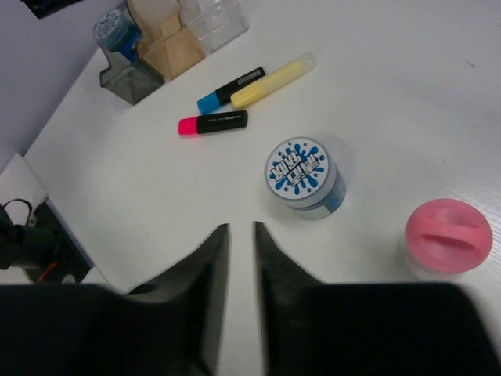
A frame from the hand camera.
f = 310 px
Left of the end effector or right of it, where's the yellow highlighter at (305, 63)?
right
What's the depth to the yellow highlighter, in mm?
383
